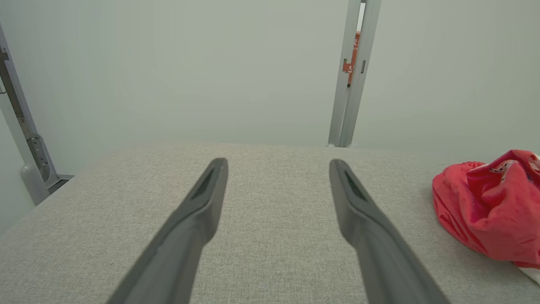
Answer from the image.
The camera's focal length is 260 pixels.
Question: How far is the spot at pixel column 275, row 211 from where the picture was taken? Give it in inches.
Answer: Around 12.5 in.

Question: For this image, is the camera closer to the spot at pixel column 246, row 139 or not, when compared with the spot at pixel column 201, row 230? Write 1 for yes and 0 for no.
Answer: 0

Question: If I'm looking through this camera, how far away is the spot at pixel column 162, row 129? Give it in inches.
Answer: 32.0 in or so.

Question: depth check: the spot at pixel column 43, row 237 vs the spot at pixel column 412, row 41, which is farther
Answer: It's the spot at pixel column 412, row 41.

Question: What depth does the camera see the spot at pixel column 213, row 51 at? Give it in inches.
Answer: Its depth is about 27.7 in.

